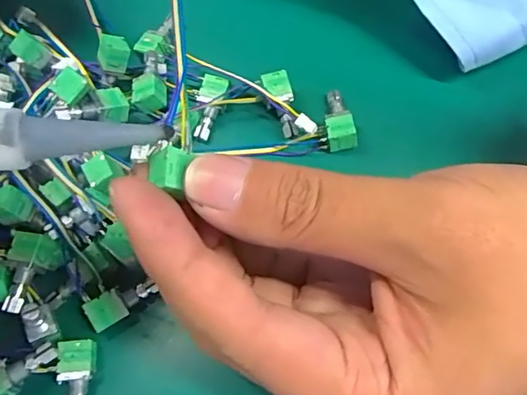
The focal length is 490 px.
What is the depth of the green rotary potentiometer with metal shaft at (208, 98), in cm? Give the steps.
Endpoints: (218, 76), (194, 137)
Real span ≈ 2.8 cm
Apparent span = √((218 − 194)² + (137 − 76)²) = 66 px
Distance from the camera = focal length × real span / apparent span = 490 × 2.8 / 66 = 20.8 cm
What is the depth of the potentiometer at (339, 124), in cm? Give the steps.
Endpoints: (334, 89), (344, 150)
Real span ≈ 2.6 cm
Apparent span = √((344 − 334)² + (150 − 89)²) = 62 px
Distance from the camera = focal length × real span / apparent span = 490 × 2.6 / 62 = 20.5 cm
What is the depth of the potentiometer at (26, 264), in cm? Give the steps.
Endpoints: (17, 230), (17, 313)
Real span ≈ 3.0 cm
Apparent span = 313 − 230 = 83 px
Distance from the camera = focal length × real span / apparent span = 490 × 3.0 / 83 = 17.7 cm
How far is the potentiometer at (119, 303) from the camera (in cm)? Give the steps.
Endpoints: (88, 320), (154, 282)
Real span ≈ 2.8 cm
Apparent span = √((154 − 88)² + (320 − 282)²) = 76 px
Distance from the camera = focal length × real span / apparent span = 490 × 2.8 / 76 = 18.1 cm
